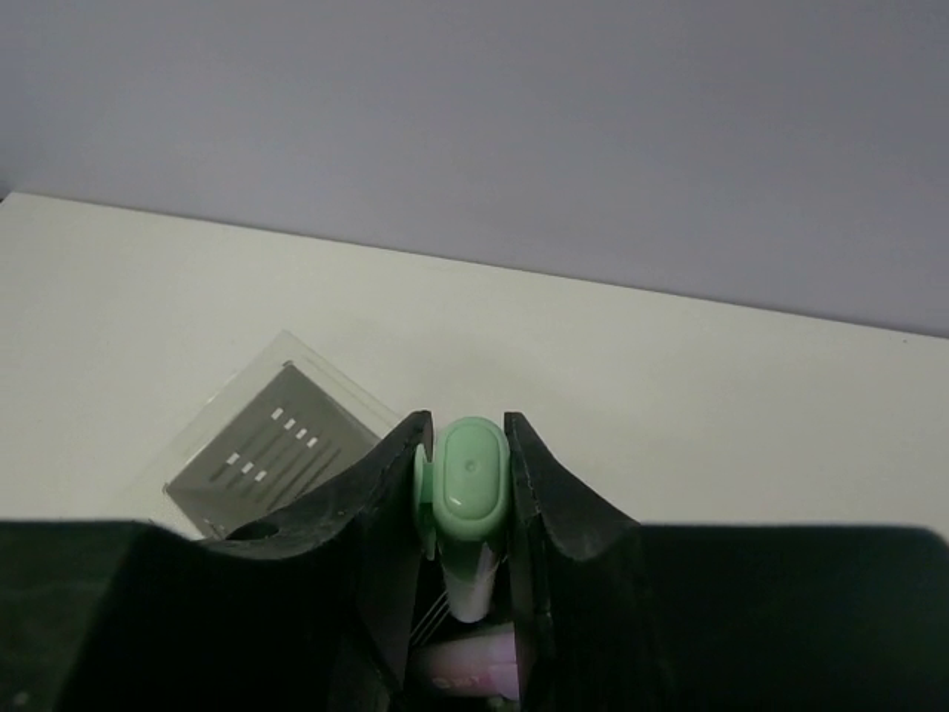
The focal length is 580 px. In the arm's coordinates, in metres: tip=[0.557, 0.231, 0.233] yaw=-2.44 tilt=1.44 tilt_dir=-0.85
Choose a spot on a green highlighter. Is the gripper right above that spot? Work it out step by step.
Green highlighter: pixel (463, 488)
Spot straight below the gripper: (547, 587)
Error right in the picture ≈ 0.005 m, ignoring height (the point only appears left of the landing spot because of the viewpoint)
Error up in the picture ≈ -0.024 m, ignoring height (the point only appears above the landing spot because of the viewpoint)
Picture right, in the arm's axes = (cos(yaw), sin(yaw)) = (cos(-2.44), sin(-2.44)) = (-0.764, -0.645)
Picture up, in the arm's axes = (-sin(yaw), cos(yaw)) = (0.645, -0.764)
Move = error right × picture right + error up × picture up = 0.005 × (-0.764, -0.645) + (-0.024) × (0.645, -0.764) = (-0.019, 0.015) m
Goal = tip + move = (0.557, 0.231) + (-0.019, 0.015) = (0.538, 0.246) m
Length of the move = √((-0.019)² + 0.015²) = 0.024 m
Lined up (within 0.02 m)? 0.024 ≥ 0.02, so no
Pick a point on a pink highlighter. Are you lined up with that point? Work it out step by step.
Pink highlighter: pixel (476, 663)
Spot straight below the gripper: (547, 587)
Error right in the picture ≈ -0.017 m
Error up in the picture ≈ -0.046 m
Picture right, in the arm's axes = (cos(yaw), sin(yaw)) = (cos(-2.44), sin(-2.44)) = (-0.764, -0.645)
Picture up, in the arm's axes = (-sin(yaw), cos(yaw)) = (0.645, -0.764)
Move = error right × picture right + error up × picture up = -0.017 × (-0.764, -0.645) + (-0.046) × (0.645, -0.764) = (-0.017, 0.046) m
Goal = tip + move = (0.557, 0.231) + (-0.017, 0.046) = (0.540, 0.277) m
Length of the move = √((-0.017)² + 0.046²) = 0.049 m
Lined up (within 0.02 m)? 0.049 ≥ 0.02, so no
